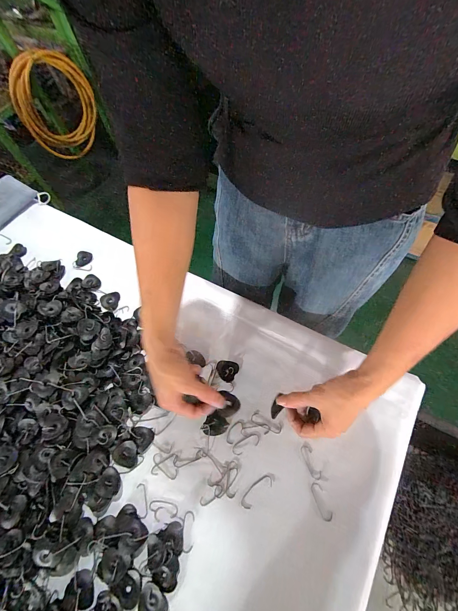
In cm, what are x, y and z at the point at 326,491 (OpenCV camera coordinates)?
(12.7, 24.3, 36.3)

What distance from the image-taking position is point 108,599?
12.85 inches

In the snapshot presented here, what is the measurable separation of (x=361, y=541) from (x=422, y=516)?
8.51 inches

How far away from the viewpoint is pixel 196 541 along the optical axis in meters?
0.352

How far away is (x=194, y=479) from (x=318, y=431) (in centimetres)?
18.2

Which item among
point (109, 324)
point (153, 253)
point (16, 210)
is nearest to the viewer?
point (153, 253)

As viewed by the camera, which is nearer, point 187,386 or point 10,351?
point 187,386

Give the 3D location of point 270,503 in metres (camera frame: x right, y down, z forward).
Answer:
(0.055, 0.260, 0.365)

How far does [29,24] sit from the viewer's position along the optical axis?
4.382 ft

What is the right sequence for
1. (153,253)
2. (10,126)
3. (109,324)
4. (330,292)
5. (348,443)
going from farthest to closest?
(10,126)
(109,324)
(330,292)
(348,443)
(153,253)

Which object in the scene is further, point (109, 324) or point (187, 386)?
point (109, 324)

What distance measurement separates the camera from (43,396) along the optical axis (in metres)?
0.419

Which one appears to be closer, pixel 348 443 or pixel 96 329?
pixel 348 443

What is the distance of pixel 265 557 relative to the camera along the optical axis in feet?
1.117

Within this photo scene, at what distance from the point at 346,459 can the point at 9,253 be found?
73.7 cm

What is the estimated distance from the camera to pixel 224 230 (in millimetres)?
479

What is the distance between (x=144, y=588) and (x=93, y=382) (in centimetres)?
26.6

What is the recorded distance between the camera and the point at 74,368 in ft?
1.462

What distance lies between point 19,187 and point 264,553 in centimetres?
86.9

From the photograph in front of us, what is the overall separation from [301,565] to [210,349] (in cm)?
29.9

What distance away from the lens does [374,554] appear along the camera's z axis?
0.333m

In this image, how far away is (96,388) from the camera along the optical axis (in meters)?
0.440

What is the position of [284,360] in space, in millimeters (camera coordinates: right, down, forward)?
(89, 89, 449)
